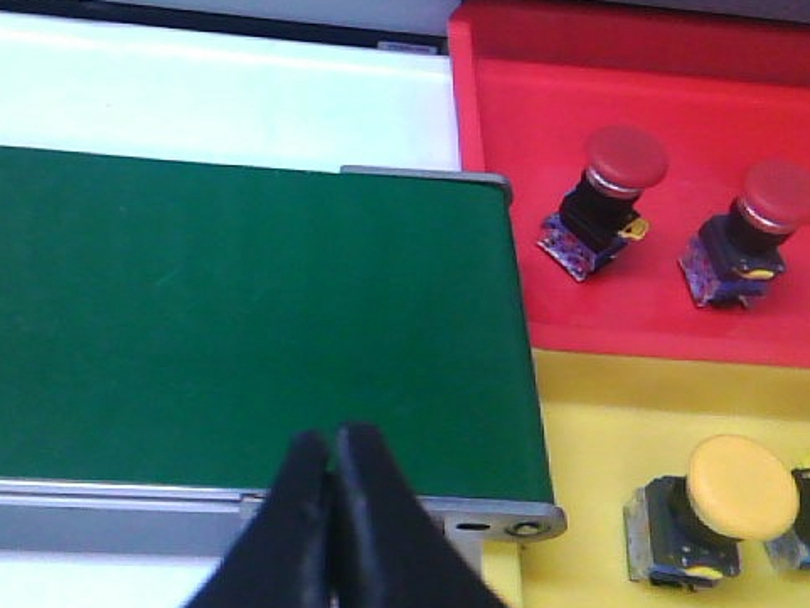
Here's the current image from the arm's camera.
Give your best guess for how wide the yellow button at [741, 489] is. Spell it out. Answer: Four centimetres.
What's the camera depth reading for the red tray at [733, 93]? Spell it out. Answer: Fifty-three centimetres.
